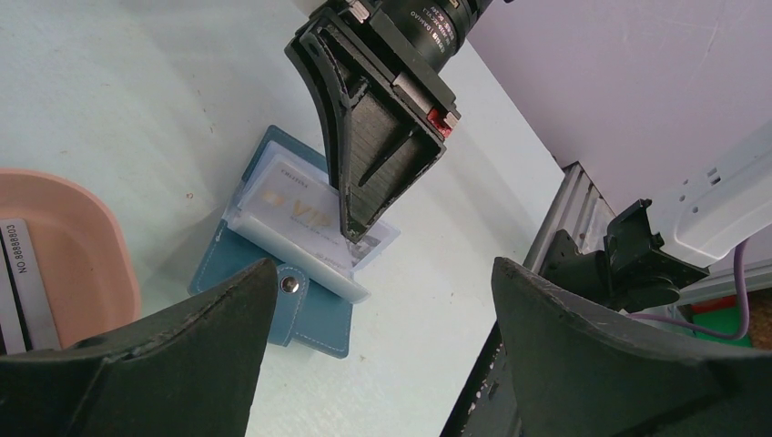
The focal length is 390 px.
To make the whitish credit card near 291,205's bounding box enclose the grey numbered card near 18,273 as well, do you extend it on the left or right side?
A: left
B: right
A
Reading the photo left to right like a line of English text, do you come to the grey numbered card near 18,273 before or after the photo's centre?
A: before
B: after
A
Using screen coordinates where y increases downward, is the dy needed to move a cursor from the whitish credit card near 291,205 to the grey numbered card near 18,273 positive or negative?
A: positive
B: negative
A
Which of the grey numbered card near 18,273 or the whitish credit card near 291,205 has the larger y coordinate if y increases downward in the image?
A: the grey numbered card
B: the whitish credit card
A
